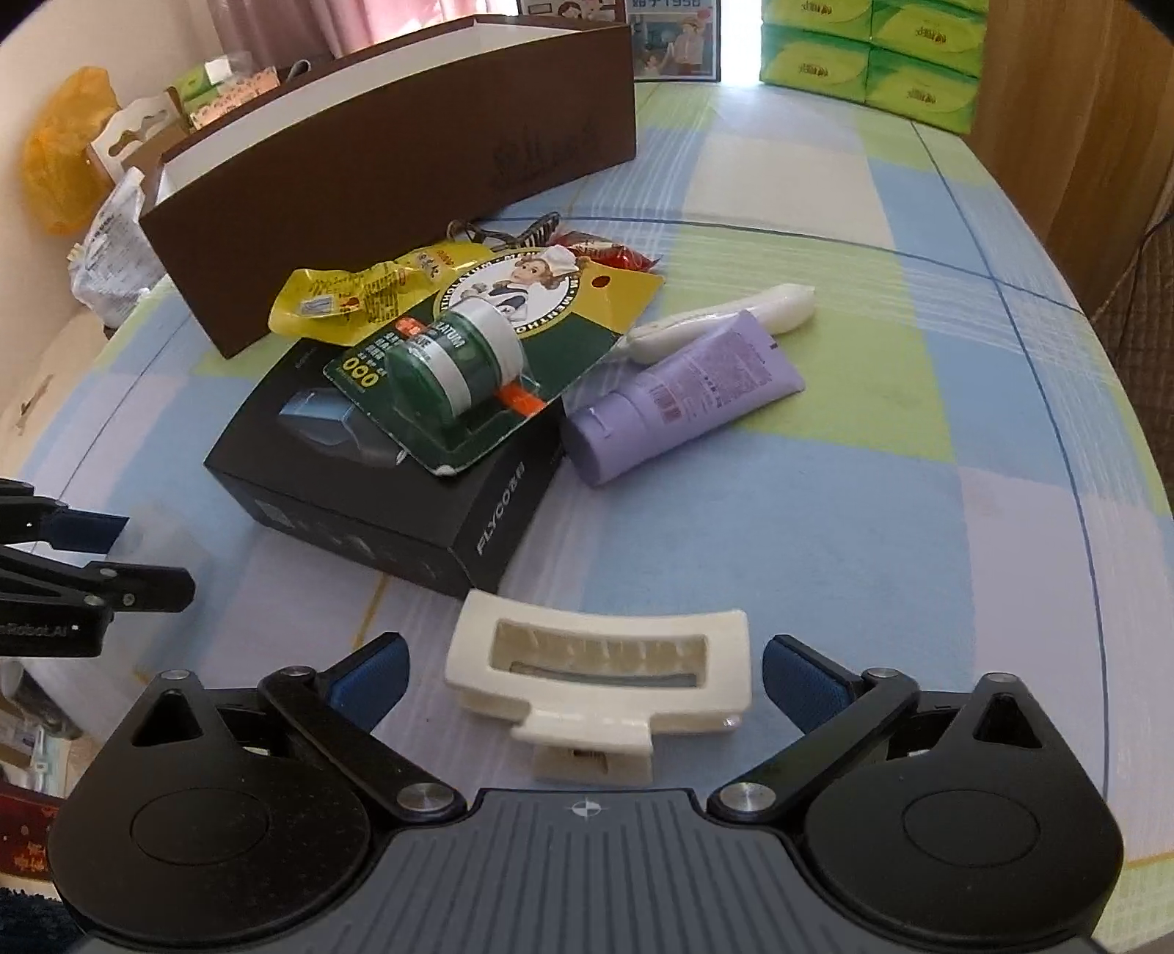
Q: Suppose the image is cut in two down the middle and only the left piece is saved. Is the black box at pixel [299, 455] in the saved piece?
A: yes
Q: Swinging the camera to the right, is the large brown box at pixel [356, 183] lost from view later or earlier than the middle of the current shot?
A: earlier
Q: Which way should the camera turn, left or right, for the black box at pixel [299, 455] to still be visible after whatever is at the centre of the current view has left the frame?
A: left
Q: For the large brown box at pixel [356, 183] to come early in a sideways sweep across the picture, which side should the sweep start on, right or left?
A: left
